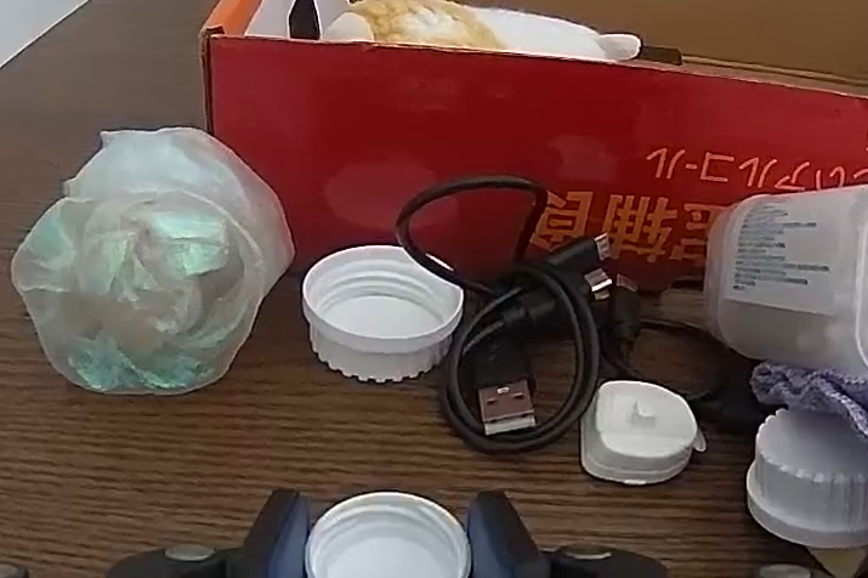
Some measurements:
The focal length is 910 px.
Would a depth camera at this viewpoint give the white lid seen at x=381, y=311 a greater depth reading than the small white bottle cap seen at x=387, y=566?
=> Yes
Would you be wrong to say the red cardboard box seen at x=642, y=159 is in neither the centre nor the right of the picture?
=> Yes
If the white lid seen at x=381, y=311 were moved to exactly where the small white bottle cap seen at x=387, y=566 is, would it look bigger in the photo?
=> Yes
In a left-right mirrored copy of this photo, which side shows the red cardboard box seen at x=642, y=159, left or right?
=> Left
